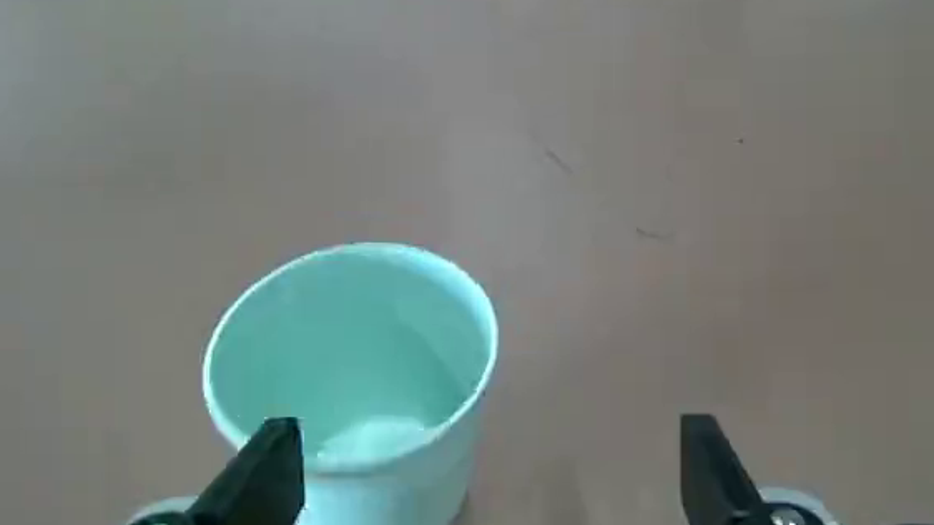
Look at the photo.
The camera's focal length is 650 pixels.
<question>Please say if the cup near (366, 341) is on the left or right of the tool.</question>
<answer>left</answer>
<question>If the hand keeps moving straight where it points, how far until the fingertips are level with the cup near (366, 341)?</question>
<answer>6cm</answer>
